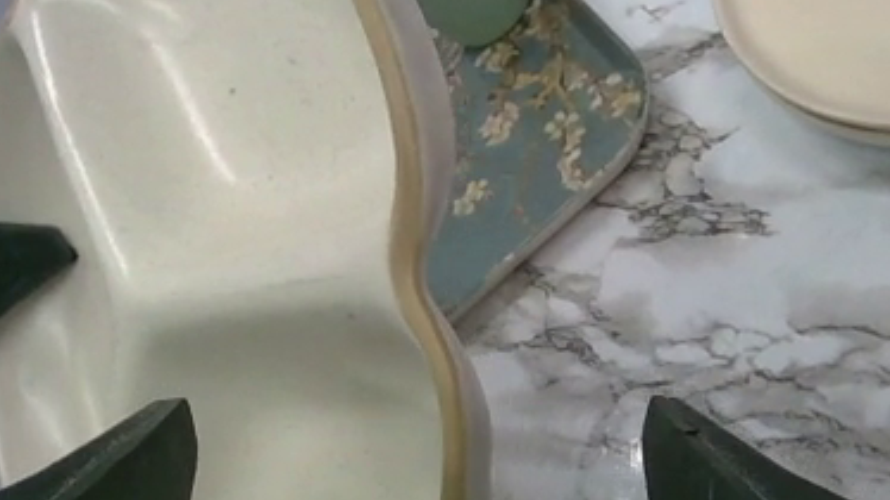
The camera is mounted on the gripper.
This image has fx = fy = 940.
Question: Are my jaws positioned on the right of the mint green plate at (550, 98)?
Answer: no

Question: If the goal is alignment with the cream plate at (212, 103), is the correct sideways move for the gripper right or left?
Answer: left

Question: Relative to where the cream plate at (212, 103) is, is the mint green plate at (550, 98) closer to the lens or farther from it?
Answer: farther

